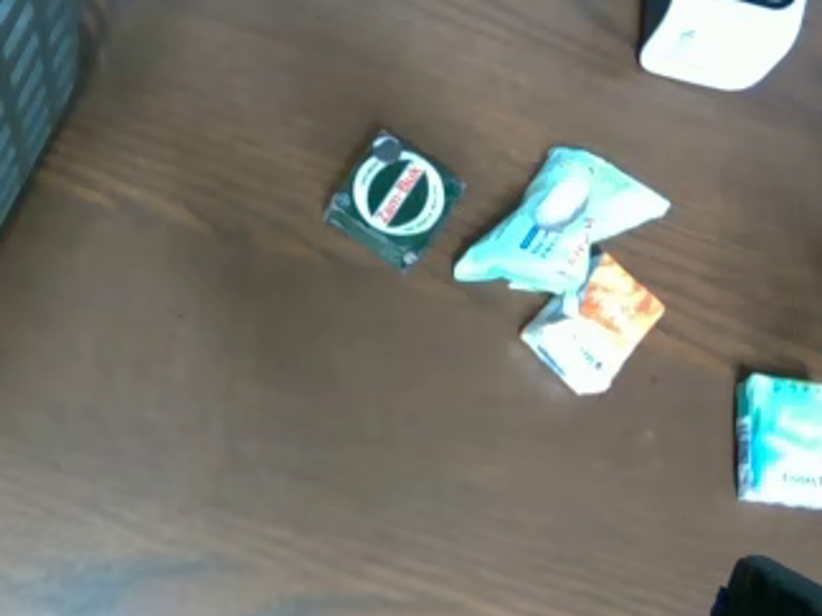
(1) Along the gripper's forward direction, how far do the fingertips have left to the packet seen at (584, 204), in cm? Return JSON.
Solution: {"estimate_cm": 40}
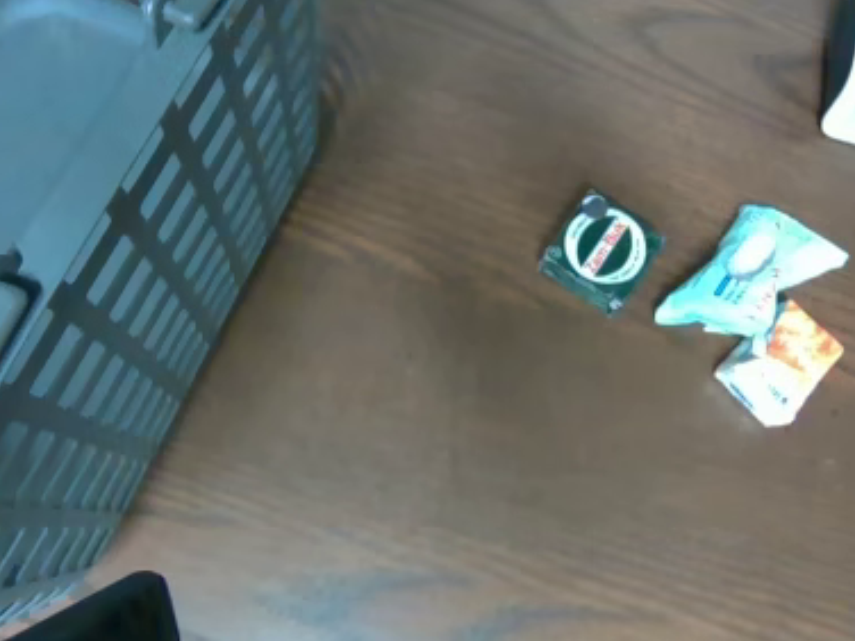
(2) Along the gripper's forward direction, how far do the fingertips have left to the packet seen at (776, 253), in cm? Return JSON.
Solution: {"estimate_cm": 40}
